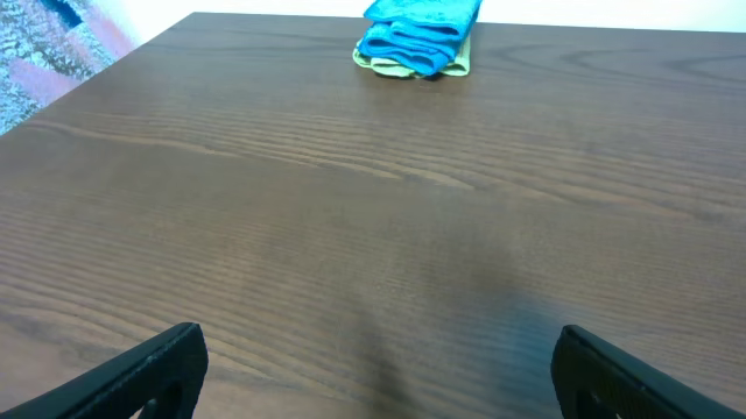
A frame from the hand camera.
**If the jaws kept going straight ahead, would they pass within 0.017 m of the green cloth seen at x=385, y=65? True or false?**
False

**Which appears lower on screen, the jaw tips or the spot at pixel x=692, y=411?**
The spot at pixel x=692, y=411

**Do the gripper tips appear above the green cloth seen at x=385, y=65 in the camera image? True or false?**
False

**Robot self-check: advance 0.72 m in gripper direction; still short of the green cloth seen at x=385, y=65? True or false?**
False

